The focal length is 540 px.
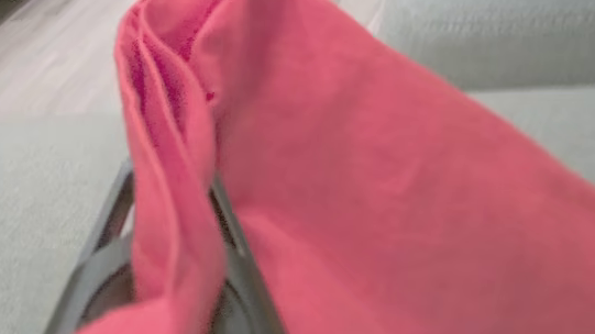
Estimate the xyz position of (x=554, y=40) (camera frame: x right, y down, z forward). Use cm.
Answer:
(17.6, -9.0, 42.4)

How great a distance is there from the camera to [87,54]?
1455 mm

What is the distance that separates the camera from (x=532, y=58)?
0.431 meters

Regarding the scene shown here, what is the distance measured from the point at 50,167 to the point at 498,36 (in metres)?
0.347

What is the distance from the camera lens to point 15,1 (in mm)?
2140

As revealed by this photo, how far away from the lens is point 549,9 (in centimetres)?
42.4

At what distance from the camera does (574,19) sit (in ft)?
1.371

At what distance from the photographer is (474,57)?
0.447m

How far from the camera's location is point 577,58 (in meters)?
0.421

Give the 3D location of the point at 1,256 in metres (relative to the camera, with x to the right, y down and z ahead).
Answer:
(-0.178, 0.057, 0.305)

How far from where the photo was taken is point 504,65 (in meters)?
0.440

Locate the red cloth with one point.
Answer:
(338, 147)
